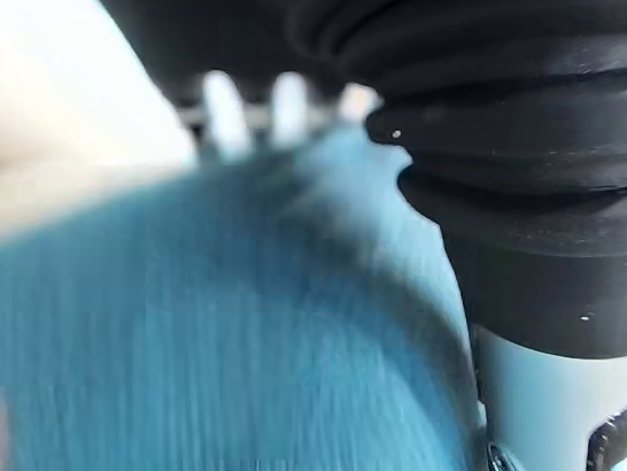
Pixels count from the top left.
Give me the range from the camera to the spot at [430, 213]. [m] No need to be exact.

Around 0.09 metres

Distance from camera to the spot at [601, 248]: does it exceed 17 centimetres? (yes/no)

No

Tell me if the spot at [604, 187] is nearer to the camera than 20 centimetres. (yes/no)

Yes

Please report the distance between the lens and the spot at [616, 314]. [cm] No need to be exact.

Around 8 centimetres

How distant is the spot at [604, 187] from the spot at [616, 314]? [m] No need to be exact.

Around 0.03 metres

